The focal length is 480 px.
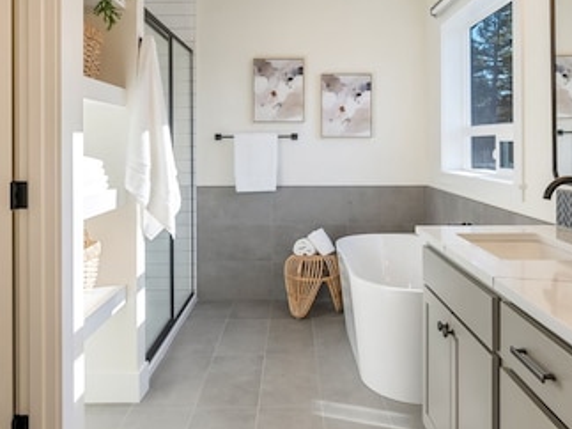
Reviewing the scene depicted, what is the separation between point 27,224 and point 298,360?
192cm

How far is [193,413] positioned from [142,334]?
0.48 meters

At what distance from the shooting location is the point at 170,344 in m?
3.30

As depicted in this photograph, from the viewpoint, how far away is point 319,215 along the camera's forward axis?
4.04 metres

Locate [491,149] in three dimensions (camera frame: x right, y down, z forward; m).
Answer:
(1.35, -0.44, 3.11)

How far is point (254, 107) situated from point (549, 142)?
2.41 meters

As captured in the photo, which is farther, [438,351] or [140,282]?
[140,282]

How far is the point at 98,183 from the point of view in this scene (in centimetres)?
217

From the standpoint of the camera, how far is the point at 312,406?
2.55m

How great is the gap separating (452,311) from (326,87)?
2.58 meters

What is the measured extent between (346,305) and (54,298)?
6.54ft

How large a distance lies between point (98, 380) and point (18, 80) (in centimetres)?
165

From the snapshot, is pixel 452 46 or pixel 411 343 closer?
pixel 411 343

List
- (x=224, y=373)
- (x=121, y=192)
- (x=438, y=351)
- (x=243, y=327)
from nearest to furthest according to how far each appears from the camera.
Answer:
1. (x=438, y=351)
2. (x=121, y=192)
3. (x=224, y=373)
4. (x=243, y=327)

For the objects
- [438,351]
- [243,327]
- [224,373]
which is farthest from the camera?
[243,327]

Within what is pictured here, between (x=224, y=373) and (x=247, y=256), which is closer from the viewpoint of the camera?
(x=224, y=373)

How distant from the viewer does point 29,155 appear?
5.18 ft

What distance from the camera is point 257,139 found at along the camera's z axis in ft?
12.7

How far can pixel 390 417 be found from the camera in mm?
2462

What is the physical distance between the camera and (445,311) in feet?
5.91

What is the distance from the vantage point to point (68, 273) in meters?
1.72

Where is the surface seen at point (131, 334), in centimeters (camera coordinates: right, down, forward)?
(-78, 59, 258)

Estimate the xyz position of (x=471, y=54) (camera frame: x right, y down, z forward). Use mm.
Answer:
(1332, -1153, 3297)
